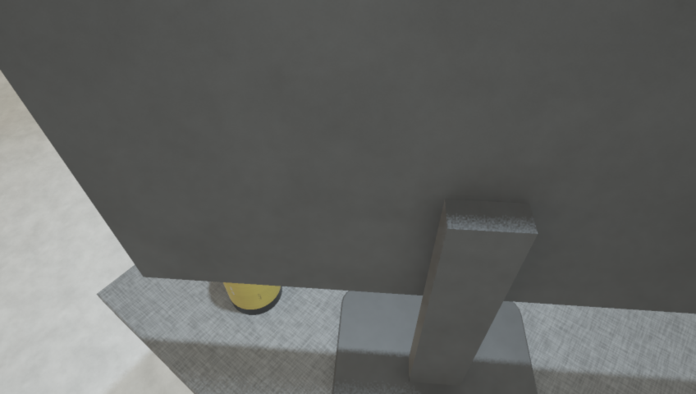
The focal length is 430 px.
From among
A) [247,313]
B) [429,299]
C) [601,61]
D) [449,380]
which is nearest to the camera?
[601,61]

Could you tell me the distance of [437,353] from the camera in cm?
40.6

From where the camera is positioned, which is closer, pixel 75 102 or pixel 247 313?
pixel 75 102

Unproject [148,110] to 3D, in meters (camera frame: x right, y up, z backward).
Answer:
(-0.117, 0.051, -0.251)

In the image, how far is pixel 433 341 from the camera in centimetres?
38.8

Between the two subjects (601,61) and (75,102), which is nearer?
(601,61)

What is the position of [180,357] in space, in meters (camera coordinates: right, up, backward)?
(-0.196, -0.187, -0.499)

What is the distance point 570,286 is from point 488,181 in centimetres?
14.9

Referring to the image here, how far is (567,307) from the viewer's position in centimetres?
53.4

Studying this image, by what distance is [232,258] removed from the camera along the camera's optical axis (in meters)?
0.363

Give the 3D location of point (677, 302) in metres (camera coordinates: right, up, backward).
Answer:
(0.273, -0.087, -0.355)

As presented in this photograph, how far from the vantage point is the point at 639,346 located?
49.9cm

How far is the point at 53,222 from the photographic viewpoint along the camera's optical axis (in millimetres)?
1460

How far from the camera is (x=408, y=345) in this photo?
494 mm

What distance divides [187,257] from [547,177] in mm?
288

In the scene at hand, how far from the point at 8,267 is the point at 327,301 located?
130.9cm

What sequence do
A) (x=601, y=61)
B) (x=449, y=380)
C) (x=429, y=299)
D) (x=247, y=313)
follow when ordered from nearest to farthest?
(x=601, y=61) → (x=429, y=299) → (x=449, y=380) → (x=247, y=313)

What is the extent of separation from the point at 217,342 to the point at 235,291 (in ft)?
0.234

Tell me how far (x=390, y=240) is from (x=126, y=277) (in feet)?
1.373

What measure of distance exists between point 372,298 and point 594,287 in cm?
25.8

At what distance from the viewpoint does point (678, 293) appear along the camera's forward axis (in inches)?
13.58

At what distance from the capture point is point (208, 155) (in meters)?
0.274

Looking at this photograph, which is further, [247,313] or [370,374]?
[247,313]
